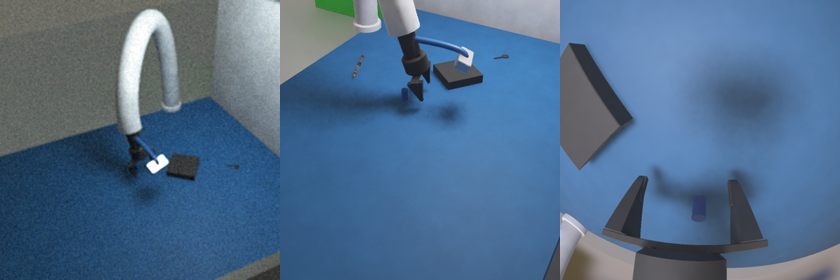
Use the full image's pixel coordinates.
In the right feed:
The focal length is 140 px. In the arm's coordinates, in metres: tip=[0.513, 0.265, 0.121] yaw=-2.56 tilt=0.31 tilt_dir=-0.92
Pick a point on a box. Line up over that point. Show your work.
Box: pixel (581, 105)
Where the gripper would land: (689, 165)
Error right in the image ≈ -0.092 m
Error up in the image ≈ 0.069 m
Image right, in the arm's axes = (cos(yaw), sin(yaw)) = (cos(-2.56), sin(-2.56)) = (-0.836, -0.549)
Image up, in the arm's axes = (-sin(yaw), cos(yaw)) = (0.549, -0.836)
Move = error right × image right + error up × image up = -0.092 × (-0.836, -0.549) + 0.069 × (0.549, -0.836) = (0.115, -0.007) m
New position = tip + move = (0.513, 0.265) + (0.115, -0.007) = (0.628, 0.258) m
Distance to move = √(0.115² + (-0.007)²) = 0.115 m
Lined up already (within 0.02 m)? 0.115 ≥ 0.02, so no
